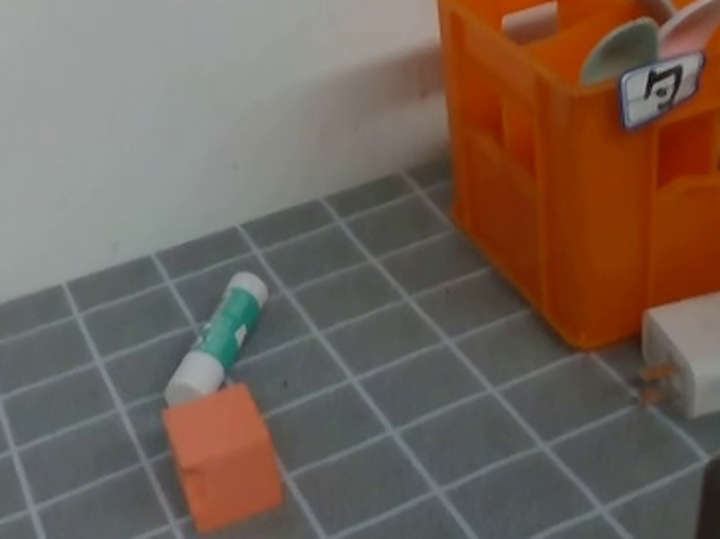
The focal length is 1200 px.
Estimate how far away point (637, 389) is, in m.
0.510
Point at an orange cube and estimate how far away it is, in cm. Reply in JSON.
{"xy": [219, 438], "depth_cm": 46.4}
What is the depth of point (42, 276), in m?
0.631
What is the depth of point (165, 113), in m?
0.614
